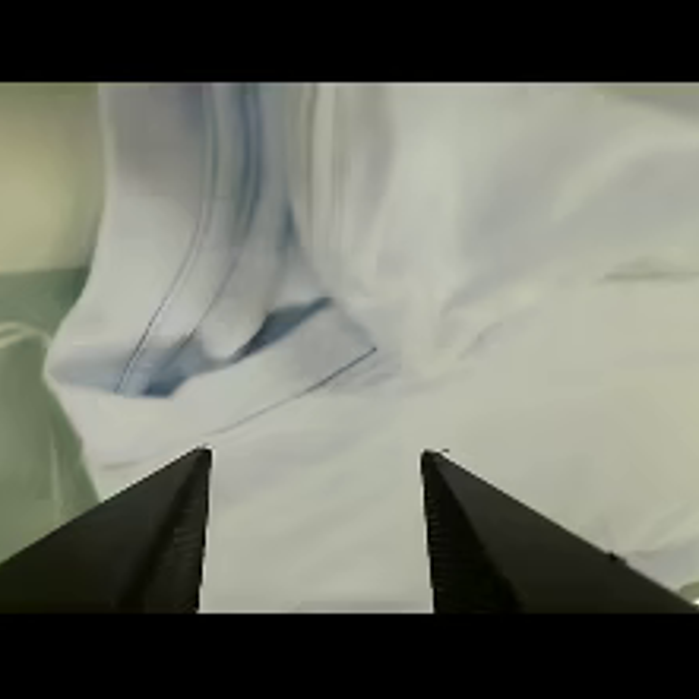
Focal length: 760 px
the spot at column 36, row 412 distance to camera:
18.7 centimetres
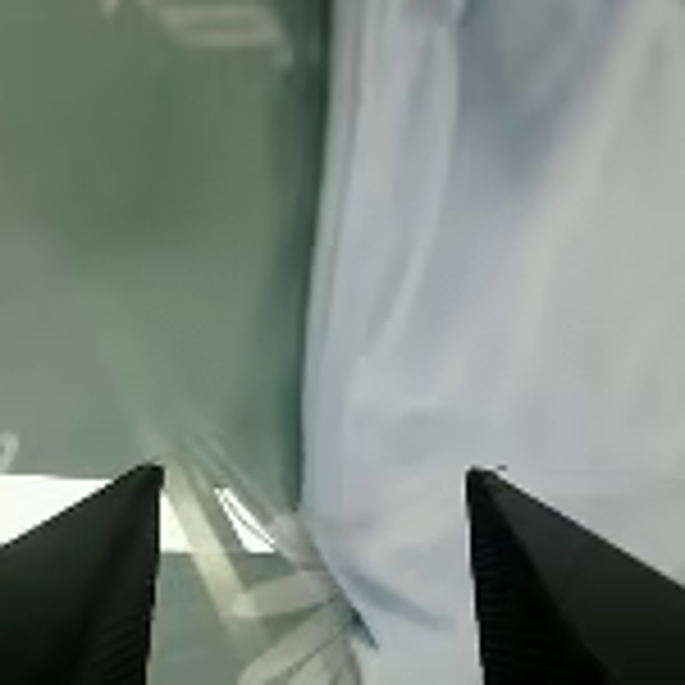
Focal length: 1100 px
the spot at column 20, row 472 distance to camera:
20.7 centimetres
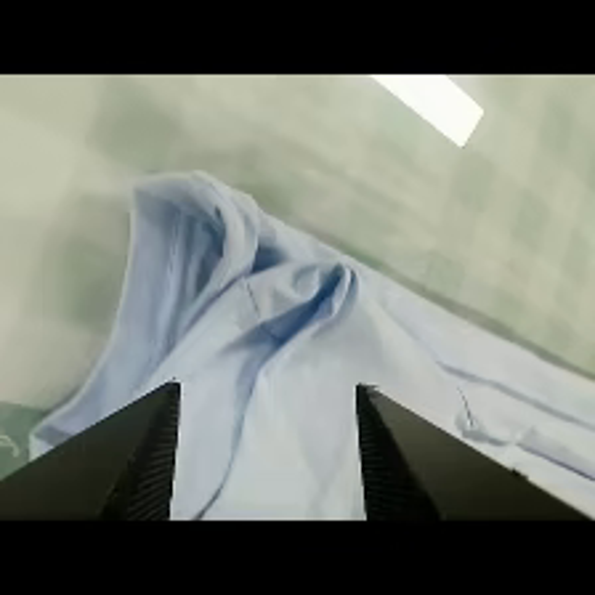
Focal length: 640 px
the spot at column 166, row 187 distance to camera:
29.6 centimetres
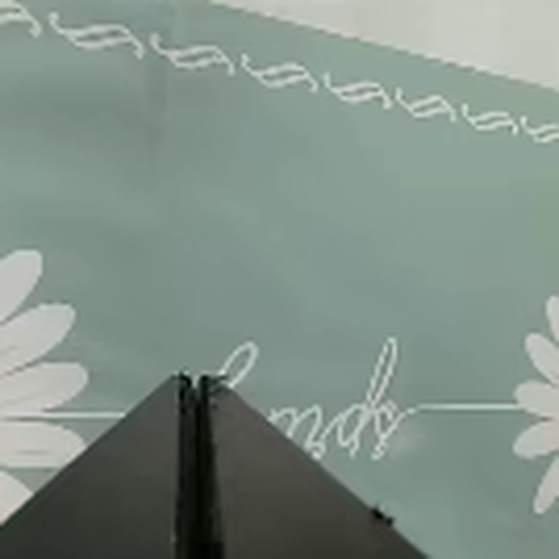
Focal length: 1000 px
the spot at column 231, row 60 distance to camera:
32.9 centimetres
